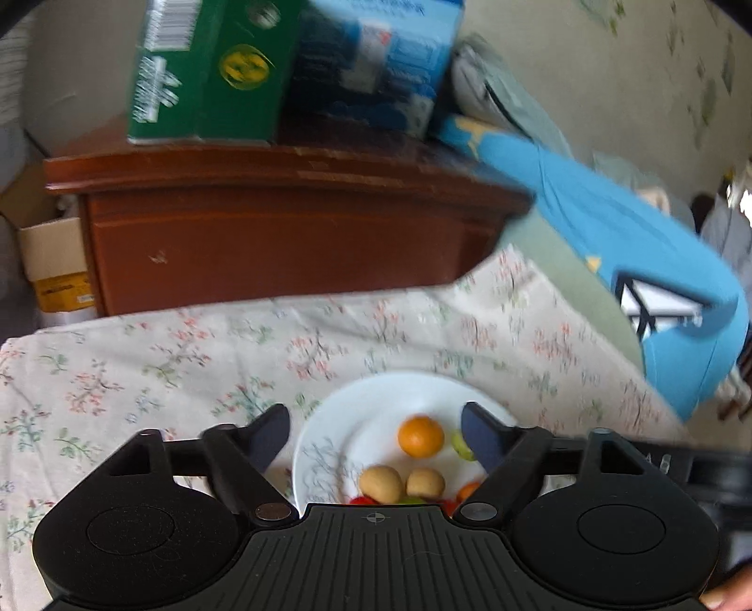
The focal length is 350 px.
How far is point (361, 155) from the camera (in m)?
0.263
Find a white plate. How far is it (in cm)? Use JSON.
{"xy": [376, 400], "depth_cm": 28.4}
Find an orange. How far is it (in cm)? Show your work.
Pixel: (421, 436)
Edge pixels: (405, 453), (437, 421)
Span in pixels = sqrt((437 - 405)**2 + (453 - 421)**2) = 45 px
Actual span ~ 3.4 cm
Depth = focal length * actual span / span in pixels = 350 * 3.4 / 45 = 26.4 cm
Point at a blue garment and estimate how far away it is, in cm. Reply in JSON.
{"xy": [635, 263], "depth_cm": 27.6}
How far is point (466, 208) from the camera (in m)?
0.362
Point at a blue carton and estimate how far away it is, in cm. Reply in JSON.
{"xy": [376, 61], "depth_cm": 39.9}
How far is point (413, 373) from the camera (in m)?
0.310
